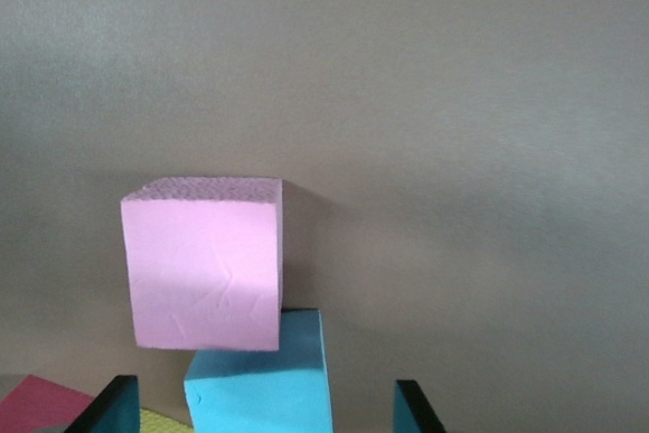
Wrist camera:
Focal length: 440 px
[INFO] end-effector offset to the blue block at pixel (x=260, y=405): left by 4 mm / down by 12 mm / forward by 20 mm
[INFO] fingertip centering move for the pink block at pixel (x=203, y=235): left by 25 mm / up by 63 mm
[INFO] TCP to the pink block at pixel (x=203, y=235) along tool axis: 8 mm
